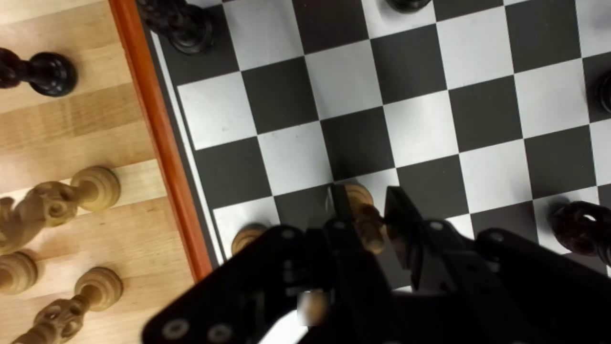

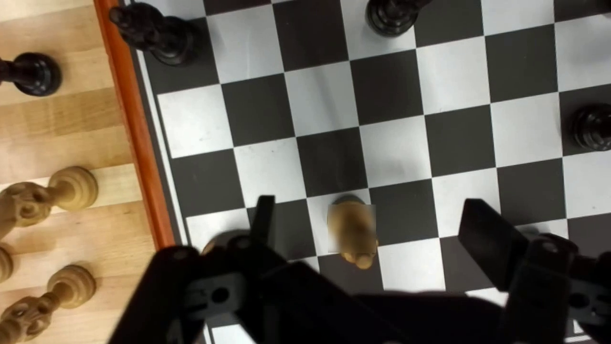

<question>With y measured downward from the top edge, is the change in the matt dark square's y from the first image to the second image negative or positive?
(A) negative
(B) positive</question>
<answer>A</answer>
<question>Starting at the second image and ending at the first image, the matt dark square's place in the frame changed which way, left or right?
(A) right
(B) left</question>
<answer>B</answer>
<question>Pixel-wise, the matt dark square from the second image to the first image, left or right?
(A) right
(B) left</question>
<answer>B</answer>
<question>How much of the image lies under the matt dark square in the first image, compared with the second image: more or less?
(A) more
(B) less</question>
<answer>B</answer>
